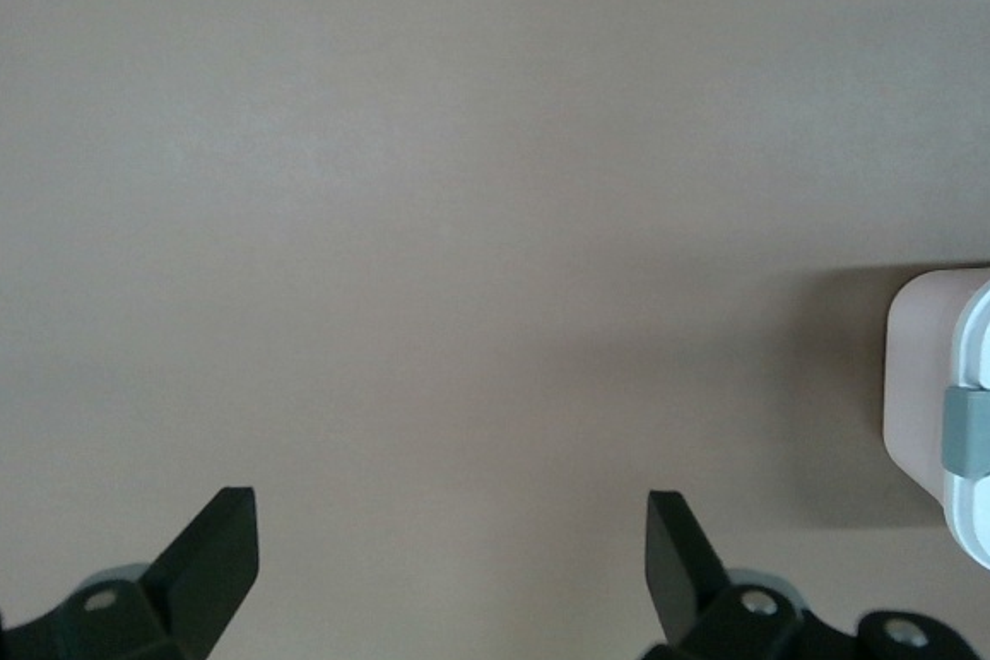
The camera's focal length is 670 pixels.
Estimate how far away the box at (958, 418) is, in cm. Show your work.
True size ≈ 21.2 cm
Edges: (958, 269), (958, 542)
Size in the image = 542 − 269 = 273 px
Distance from the camera = focal length × true size ÷ size in the image = 670 × 21.2 ÷ 273 = 52.0 cm
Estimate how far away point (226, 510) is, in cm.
13.9
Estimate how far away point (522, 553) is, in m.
0.65
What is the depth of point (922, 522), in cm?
64.6
